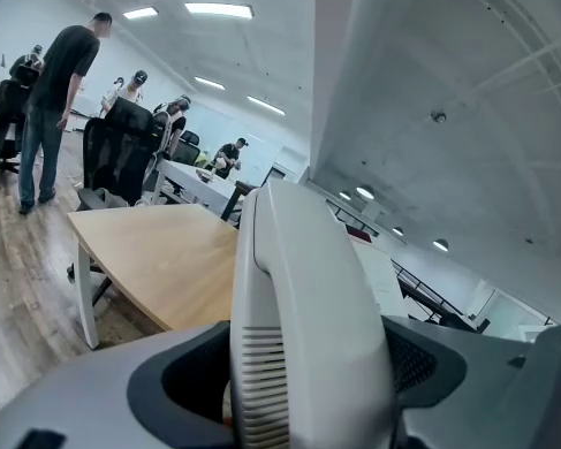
Prompt: How far are the spot at 254,358 and the spot at 385,231 from each other?
A. 25.2 feet
B. 39.2 feet
Response: A.

Prompt: Judging by depth only, is the spot at 300,101 nearer to the viewer than the handset at 302,362?
A. Yes
B. No
Response: B.

Prompt: Please tell me the depth of the spot at 254,358 as seen from the camera.
A. 0.4 feet
B. 0.7 feet
C. 0.2 feet
Response: C.

